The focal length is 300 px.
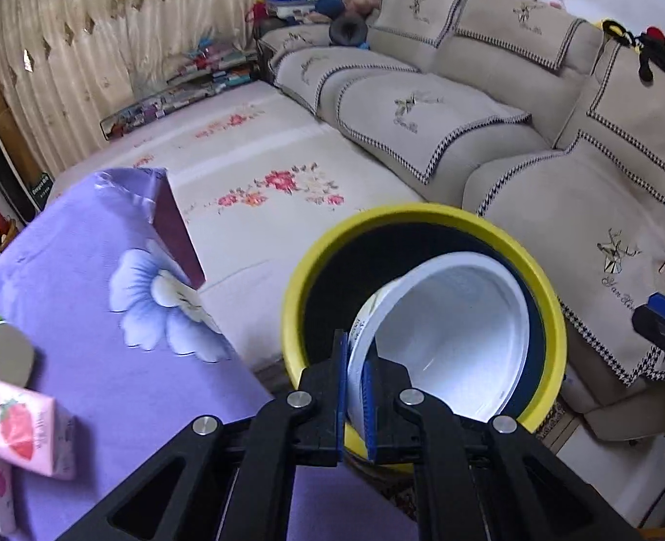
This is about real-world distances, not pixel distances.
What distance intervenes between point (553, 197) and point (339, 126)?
3.149ft

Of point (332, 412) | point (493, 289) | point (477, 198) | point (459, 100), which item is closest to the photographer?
point (332, 412)

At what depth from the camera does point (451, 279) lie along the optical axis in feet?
0.41

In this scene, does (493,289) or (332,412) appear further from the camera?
(493,289)

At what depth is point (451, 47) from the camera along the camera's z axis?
1.09 meters

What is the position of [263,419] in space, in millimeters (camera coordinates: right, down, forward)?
(-18, 38, 69)

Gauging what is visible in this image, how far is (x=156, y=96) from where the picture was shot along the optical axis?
1.74 metres

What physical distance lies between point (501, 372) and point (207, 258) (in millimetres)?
898

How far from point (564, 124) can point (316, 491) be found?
131.6 cm

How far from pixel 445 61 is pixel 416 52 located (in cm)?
21.4

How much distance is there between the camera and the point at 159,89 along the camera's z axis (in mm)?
1846

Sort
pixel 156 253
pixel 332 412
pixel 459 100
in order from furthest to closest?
pixel 459 100 → pixel 156 253 → pixel 332 412

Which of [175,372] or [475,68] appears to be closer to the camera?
[175,372]

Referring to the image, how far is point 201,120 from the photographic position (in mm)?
1556

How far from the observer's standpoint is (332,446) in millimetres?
64

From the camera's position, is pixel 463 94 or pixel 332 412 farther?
pixel 463 94

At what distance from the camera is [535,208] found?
1.982 feet

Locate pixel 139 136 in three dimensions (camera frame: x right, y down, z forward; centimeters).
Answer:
(-132.7, -89.4, 157.4)

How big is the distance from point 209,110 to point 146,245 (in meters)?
1.86

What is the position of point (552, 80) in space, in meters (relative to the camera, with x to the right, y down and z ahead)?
(0.853, -0.751, 0.753)

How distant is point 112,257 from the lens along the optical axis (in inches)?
8.01

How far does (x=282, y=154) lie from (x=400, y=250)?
1069 mm

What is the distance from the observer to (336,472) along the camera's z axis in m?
0.12
